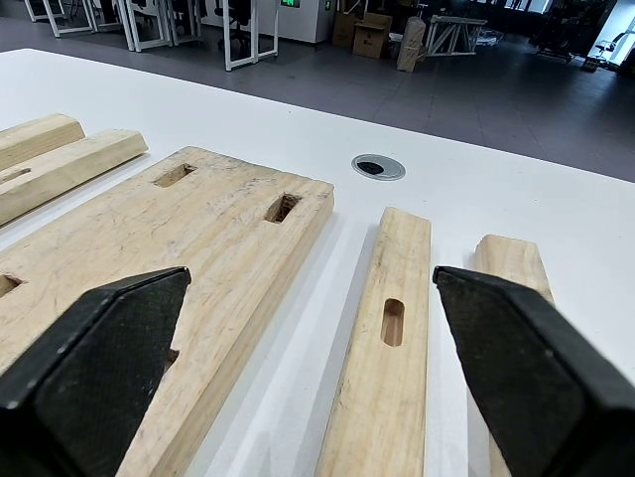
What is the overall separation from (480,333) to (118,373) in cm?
8.3

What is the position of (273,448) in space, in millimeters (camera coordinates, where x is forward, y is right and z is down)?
(130, -18, 82)

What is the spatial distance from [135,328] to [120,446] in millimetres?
25

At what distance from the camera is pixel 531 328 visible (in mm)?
58

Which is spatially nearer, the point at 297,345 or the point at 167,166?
the point at 297,345

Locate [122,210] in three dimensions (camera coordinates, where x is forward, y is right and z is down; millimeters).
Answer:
(192, -122, -30)

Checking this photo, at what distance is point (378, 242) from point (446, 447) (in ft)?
0.39

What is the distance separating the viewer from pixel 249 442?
5.13 inches

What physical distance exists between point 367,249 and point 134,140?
0.24m

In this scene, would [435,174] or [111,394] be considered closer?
[111,394]

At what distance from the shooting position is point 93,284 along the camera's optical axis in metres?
0.15

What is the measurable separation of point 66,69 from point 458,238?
2.055ft

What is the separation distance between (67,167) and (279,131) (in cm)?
22.1

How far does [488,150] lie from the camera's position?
15.41 inches

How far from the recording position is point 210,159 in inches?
9.98

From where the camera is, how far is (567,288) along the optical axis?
221 mm

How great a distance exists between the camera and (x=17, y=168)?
22.1 cm

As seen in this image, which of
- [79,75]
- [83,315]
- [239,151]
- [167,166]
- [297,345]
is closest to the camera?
[83,315]

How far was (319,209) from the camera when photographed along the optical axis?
21.9 centimetres

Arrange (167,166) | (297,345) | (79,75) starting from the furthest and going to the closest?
(79,75) > (167,166) > (297,345)

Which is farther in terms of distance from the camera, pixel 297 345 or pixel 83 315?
pixel 297 345

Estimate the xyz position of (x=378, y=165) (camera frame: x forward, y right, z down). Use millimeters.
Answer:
(332, 70, -102)

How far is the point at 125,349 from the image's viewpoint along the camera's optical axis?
6.7cm
